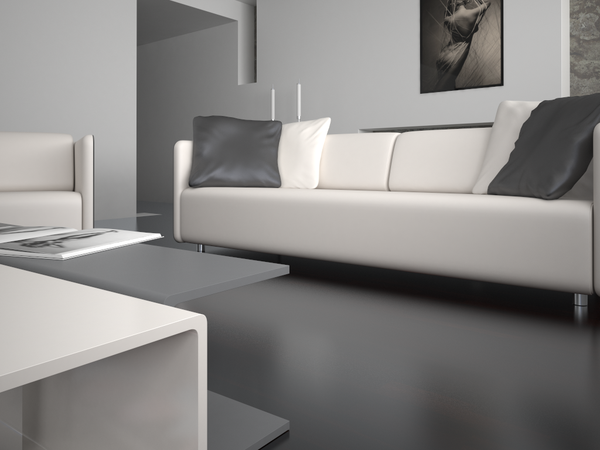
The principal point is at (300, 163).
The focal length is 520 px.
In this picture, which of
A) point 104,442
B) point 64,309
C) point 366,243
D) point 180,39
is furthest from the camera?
point 180,39

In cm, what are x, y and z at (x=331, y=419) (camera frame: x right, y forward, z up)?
(6, 103, -51)

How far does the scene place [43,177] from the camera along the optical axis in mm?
2882

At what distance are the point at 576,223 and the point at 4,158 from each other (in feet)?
9.14

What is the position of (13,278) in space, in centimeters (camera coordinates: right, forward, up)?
(-49, 88, -20)

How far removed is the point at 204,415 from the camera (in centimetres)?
67

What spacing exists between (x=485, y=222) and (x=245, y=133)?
5.37 ft

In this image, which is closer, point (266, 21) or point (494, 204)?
point (494, 204)

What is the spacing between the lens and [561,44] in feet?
13.1

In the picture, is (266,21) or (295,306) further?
(266,21)

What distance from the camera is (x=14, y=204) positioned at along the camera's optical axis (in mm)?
2321

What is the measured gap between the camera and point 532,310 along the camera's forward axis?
1.81 meters

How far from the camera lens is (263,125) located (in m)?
3.22

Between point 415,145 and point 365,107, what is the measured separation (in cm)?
234

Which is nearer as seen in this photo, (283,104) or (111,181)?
(111,181)

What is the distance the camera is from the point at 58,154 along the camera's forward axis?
2.96 m

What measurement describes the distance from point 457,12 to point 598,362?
373cm

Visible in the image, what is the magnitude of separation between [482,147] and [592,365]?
55.8 inches

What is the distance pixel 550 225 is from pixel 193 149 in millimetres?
1994

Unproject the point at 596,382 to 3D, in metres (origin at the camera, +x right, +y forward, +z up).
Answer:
(0.69, 1.20, -0.51)

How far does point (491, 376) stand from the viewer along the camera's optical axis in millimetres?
1240

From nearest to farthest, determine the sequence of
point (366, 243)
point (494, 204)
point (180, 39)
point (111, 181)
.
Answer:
point (494, 204) < point (366, 243) < point (111, 181) < point (180, 39)

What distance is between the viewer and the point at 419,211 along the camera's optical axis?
213 cm
